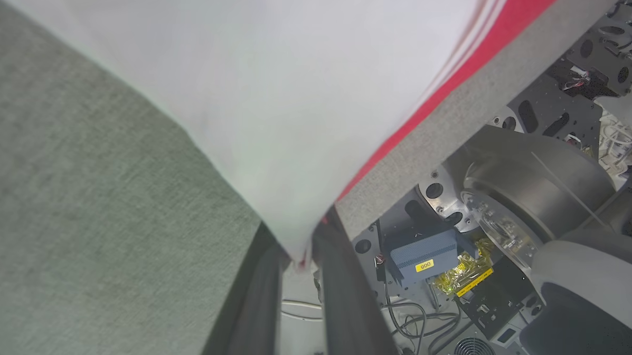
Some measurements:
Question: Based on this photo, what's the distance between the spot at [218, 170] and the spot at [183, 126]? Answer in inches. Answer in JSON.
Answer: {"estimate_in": 0.8}

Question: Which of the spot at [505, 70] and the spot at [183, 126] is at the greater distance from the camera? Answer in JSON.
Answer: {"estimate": "spot at [505, 70]"}

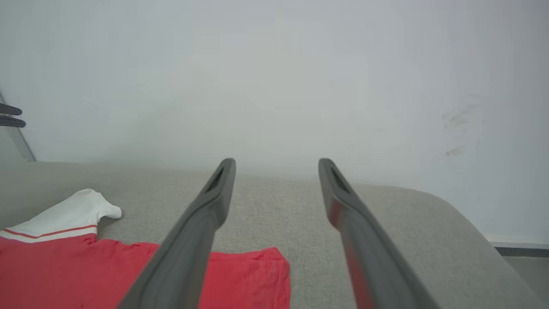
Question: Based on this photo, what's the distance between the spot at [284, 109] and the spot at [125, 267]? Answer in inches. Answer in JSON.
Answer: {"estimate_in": 17.2}

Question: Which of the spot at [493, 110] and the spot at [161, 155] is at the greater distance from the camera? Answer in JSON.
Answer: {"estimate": "spot at [161, 155]"}

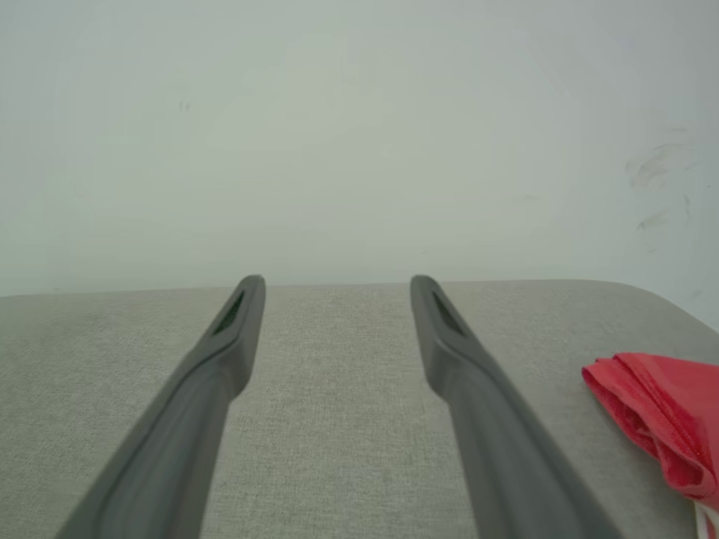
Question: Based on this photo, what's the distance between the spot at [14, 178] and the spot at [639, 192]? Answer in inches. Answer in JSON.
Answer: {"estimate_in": 42.9}

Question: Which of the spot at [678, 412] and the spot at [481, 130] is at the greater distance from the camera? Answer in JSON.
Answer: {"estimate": "spot at [481, 130]"}

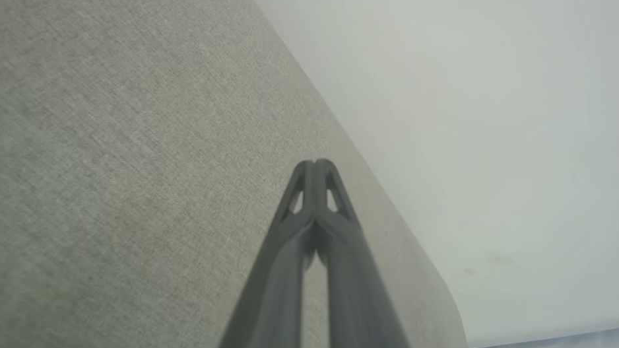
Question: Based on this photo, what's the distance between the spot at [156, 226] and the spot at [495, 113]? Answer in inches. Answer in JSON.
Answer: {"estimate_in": 25.3}

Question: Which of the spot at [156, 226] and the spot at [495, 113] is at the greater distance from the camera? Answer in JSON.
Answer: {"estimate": "spot at [495, 113]"}

